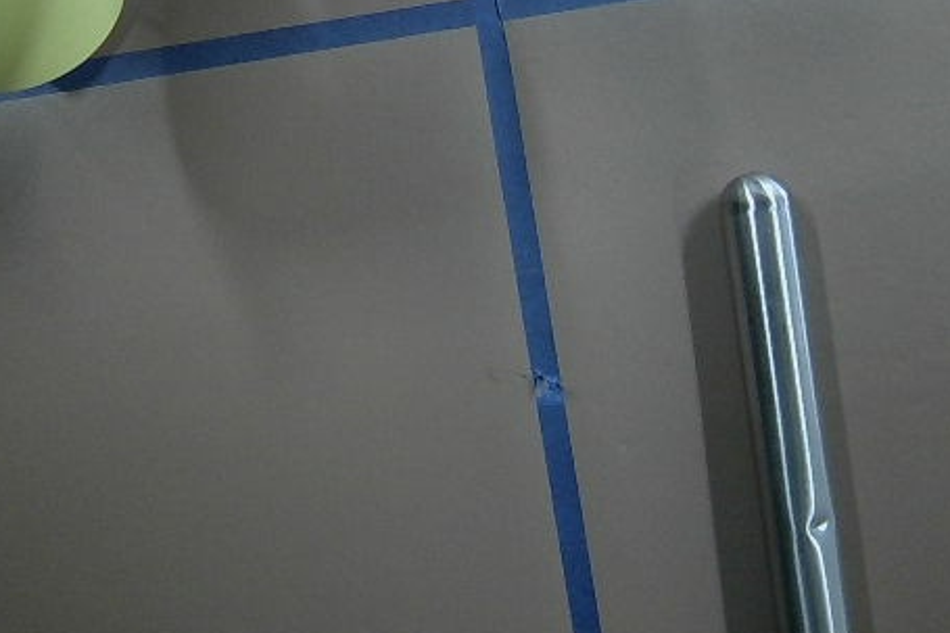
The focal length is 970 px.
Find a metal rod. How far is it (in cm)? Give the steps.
Location: (792, 427)
Edge pixels: (756, 442), (824, 433)
Size in the image = √((824 − 756)² + (442 − 433)²) = 69 px
Actual size ≈ 2.2 cm
Distance from the camera = focal length × actual size ÷ size in the image = 970 × 2.2 ÷ 69 = 30.9 cm
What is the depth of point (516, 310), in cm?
33.9
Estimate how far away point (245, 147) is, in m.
0.34
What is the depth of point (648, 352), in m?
0.34
